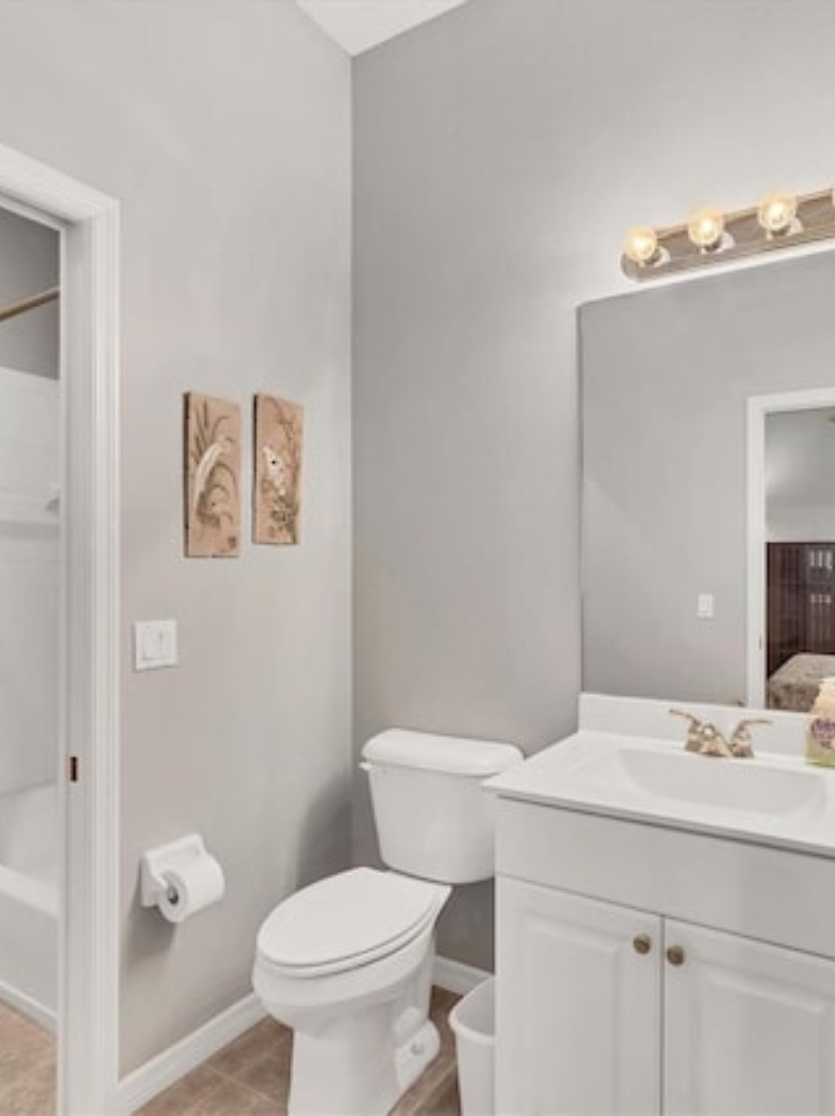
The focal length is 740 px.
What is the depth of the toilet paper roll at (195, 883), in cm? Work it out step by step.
Edges: (157, 904), (224, 876)
Physical size ≈ 17.2 cm
Size in pixels = √((224 − 157)² + (904 − 876)²) = 73 px
Depth = focal length × physical size / size in pixels = 740 × 17.2 / 73 = 174.4 cm
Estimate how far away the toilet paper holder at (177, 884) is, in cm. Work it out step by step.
Edges: (182, 836), (182, 923)
Physical size ≈ 20.6 cm
Size in pixels = 923 − 836 = 87 px
Depth = focal length × physical size / size in pixels = 740 × 20.6 / 87 = 175.2 cm
